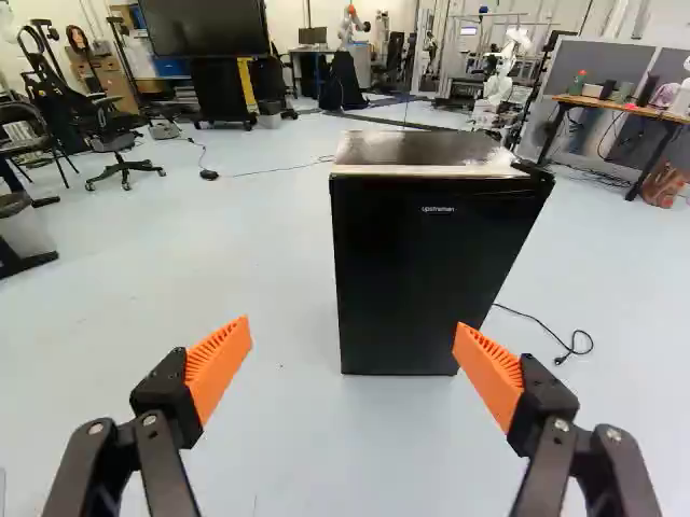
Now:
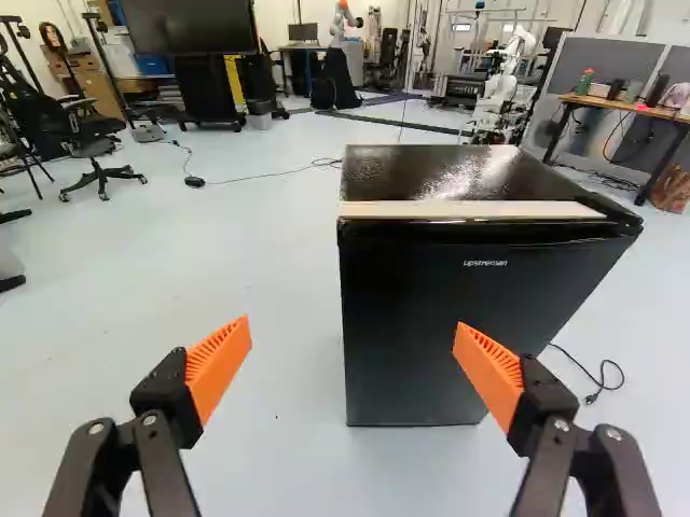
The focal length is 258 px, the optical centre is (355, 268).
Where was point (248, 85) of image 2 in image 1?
[259, 86]
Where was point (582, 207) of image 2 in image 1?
[514, 170]
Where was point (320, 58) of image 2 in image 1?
[329, 61]
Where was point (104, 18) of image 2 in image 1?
[125, 22]
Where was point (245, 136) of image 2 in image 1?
[255, 134]
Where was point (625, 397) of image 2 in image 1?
[594, 363]
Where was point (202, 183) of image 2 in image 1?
[215, 176]
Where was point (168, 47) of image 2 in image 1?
[185, 50]
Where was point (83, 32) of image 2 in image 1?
[104, 35]
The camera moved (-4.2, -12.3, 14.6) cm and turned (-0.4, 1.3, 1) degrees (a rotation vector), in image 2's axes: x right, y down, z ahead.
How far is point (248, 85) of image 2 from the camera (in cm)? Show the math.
Match in image 1: (259, 86)
Lens distortion: small
Corrected for the turn = (259, 86) rotated by (0.4, -1.3, -1) degrees = (249, 83)
Shift in y = 83 − 85 = -2 px, too small to triangulate
Depth ≈ 397.2 cm
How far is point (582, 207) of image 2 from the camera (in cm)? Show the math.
Match in image 1: (514, 170)
Lens distortion: small
Corrected for the turn = (514, 170) rotated by (0.4, -1.3, -1) degrees = (505, 167)
Shift in x = 505 − 582 = -77 px
Pixels from centre = 505 − 355 = 150 px
Depth = (focal length × move right − pixels from centre × move ahead) ÷ shift = (258 × (-4.2) − 150 × 14.6) ÷ (-77) = (-1083.6 − 2190) ÷ (-77) = -3273.6 ÷ (-77) = 42.5 cm
